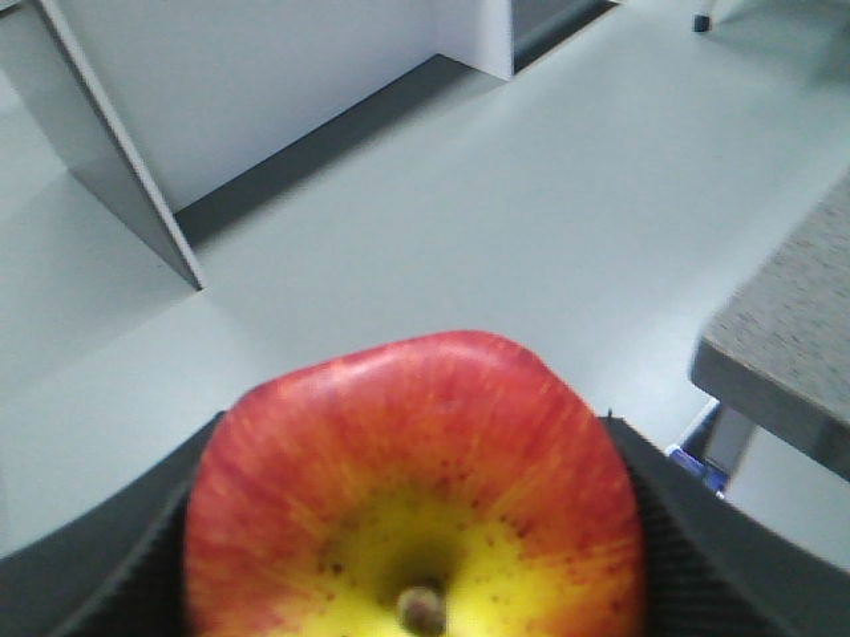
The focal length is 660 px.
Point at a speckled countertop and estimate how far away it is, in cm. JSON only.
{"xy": [790, 352], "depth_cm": 33.3}
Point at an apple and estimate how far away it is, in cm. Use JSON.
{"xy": [415, 453], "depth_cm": 8.5}
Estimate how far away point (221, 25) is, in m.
1.663
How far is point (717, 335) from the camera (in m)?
0.344
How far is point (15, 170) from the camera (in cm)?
204.8
